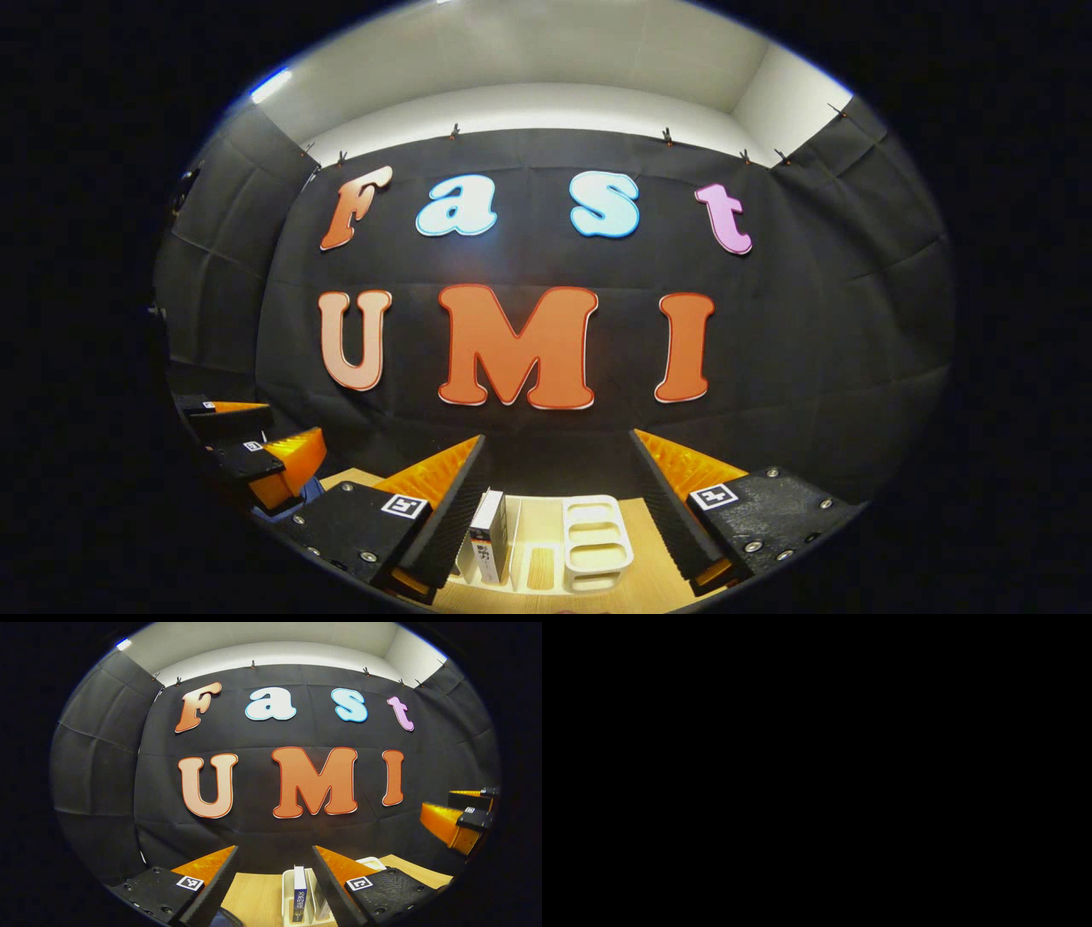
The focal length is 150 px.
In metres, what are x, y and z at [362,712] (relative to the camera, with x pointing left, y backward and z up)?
(-0.459, -0.599, 0.359)

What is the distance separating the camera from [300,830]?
59.6cm

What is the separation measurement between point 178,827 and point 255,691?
2.926ft

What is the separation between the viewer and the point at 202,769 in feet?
2.122

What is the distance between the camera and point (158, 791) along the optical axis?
0.624 metres

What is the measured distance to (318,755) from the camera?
0.604 m

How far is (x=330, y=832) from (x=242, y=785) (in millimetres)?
448

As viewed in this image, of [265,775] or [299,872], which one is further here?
[265,775]

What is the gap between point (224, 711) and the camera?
0.669m

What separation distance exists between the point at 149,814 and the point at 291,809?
2.474 ft

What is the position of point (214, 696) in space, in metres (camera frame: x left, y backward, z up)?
(0.315, -0.690, 0.488)

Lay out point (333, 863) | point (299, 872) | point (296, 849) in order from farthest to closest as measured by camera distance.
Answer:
point (296, 849) > point (299, 872) > point (333, 863)

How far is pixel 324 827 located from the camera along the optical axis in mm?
590

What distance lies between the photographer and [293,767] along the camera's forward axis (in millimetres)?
603

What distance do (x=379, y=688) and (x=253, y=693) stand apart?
2.540ft

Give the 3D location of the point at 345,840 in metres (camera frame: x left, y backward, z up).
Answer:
(-0.340, -0.564, -0.341)

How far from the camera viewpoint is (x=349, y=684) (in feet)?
2.072

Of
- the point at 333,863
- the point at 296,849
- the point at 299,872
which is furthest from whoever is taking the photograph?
the point at 296,849

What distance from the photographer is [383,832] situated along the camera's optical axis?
0.556 meters

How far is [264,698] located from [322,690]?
0.301m

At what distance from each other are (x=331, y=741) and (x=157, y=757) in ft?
2.873
